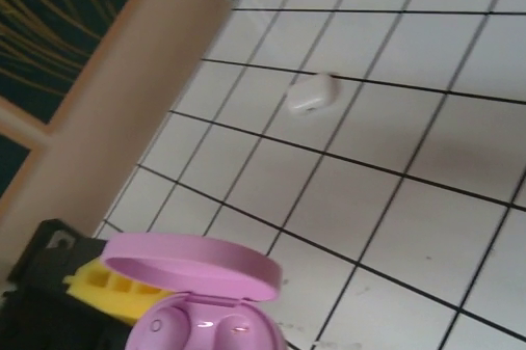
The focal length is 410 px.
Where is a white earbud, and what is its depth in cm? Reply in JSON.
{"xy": [311, 93], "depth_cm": 48.7}
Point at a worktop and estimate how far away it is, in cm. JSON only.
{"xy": [482, 290], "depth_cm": 33.4}
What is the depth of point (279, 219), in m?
0.464
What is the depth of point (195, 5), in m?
0.711
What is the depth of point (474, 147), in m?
0.382
